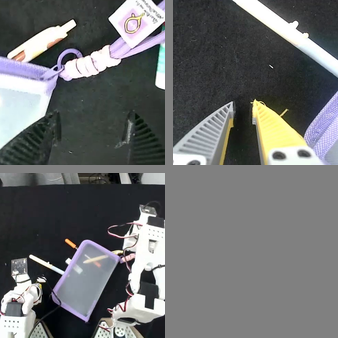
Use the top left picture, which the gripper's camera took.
Width-wise, the cream pen at column 42, row 39 comes in at 0.6 in.
A ruler laid along the cream pen at column 42, row 39 would read about 2.2 in.
The Euclidean distance from the cream pen at column 42, row 39 to the paper tag at column 137, row 12 measures 3.0 in.
From the look of it, the cream pen at column 42, row 39 is 6.8 in from the camera.
In this image, the depth of the paper tag at column 137, row 12 is roughly 5.8 in.
